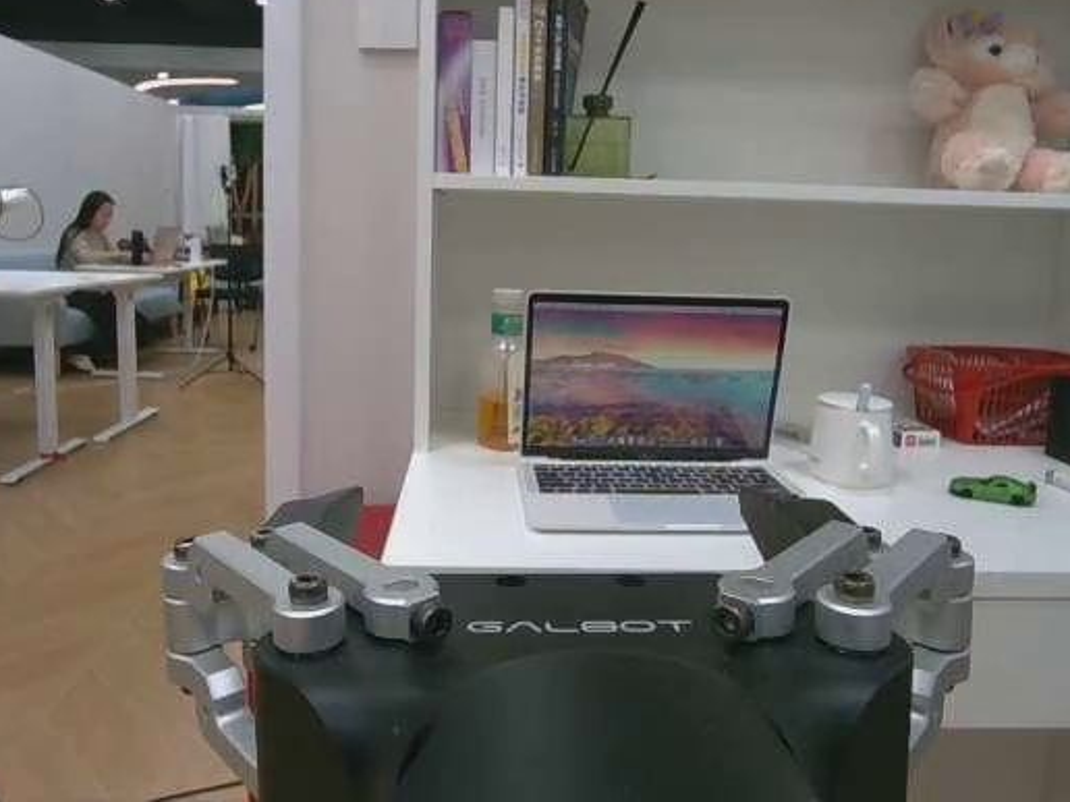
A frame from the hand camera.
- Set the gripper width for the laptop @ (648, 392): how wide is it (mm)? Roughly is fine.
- Approximately 295 millimeters.
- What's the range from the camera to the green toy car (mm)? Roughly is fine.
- I'd estimate 886 millimeters.
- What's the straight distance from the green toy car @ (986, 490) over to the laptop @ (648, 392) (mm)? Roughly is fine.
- I'd say 380 millimeters.
